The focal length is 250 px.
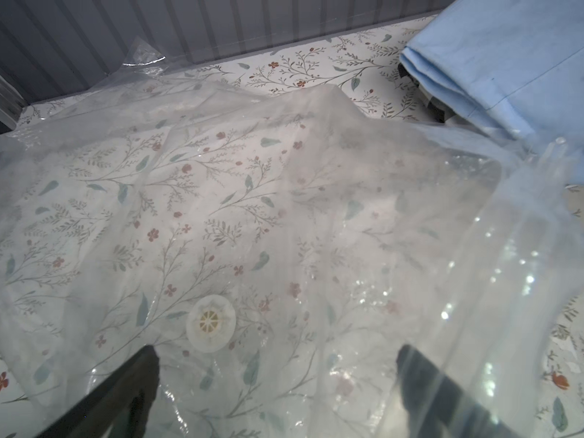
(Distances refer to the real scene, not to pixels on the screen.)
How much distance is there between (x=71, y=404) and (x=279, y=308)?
8.92 inches

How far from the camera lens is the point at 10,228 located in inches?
12.89

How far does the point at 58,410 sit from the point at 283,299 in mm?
247

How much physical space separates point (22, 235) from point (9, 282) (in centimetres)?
6.4

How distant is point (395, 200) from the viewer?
1.030ft

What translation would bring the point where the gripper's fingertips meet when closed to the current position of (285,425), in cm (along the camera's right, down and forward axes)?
(0.0, 12.6, 12.8)

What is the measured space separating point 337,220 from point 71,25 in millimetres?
544

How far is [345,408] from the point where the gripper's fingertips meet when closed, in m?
0.18

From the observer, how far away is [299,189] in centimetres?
33.3

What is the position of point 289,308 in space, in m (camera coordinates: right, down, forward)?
(-0.003, 0.092, 0.268)

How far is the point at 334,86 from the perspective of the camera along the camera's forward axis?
1.355 ft

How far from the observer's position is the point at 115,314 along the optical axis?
271mm

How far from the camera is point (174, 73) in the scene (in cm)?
45.5

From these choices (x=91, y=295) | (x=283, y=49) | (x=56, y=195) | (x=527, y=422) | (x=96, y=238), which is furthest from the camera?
(x=283, y=49)

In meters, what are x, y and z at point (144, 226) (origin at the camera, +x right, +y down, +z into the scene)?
(-0.201, 0.009, 0.320)

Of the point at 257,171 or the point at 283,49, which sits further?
the point at 283,49

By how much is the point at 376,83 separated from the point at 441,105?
0.474 feet

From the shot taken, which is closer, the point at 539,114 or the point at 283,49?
the point at 539,114

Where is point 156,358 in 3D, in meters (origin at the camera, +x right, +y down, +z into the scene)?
(-0.054, 0.052, 0.094)

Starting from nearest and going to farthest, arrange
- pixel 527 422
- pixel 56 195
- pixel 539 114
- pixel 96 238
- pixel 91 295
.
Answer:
pixel 527 422 → pixel 539 114 → pixel 91 295 → pixel 96 238 → pixel 56 195

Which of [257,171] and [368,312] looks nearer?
[368,312]

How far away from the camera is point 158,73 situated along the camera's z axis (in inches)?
18.04

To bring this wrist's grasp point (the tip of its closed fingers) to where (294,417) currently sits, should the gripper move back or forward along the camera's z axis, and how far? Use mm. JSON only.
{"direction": "forward", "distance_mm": 131}

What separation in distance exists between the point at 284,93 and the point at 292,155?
0.13 metres

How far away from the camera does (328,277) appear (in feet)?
0.92

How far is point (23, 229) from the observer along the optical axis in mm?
326

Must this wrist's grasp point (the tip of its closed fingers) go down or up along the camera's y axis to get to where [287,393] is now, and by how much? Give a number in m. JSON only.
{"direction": "down", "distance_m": 0.106}
